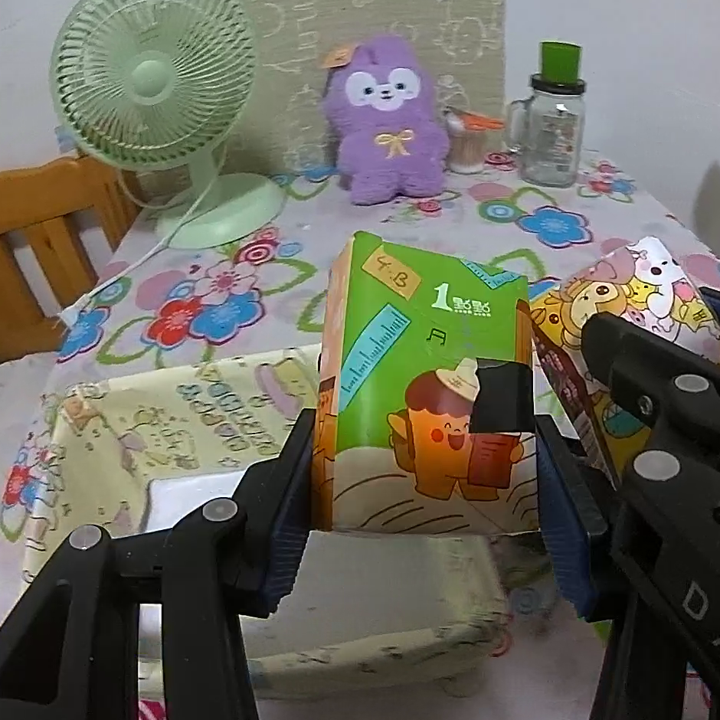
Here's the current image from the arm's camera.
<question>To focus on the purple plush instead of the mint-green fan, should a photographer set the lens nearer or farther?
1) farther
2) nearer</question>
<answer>1) farther</answer>
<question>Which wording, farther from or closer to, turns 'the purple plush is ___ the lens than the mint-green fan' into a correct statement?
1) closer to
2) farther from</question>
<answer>2) farther from</answer>
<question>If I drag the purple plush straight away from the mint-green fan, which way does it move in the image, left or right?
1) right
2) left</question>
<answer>1) right</answer>
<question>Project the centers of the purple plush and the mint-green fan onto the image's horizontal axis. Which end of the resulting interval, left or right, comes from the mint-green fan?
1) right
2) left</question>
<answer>2) left</answer>
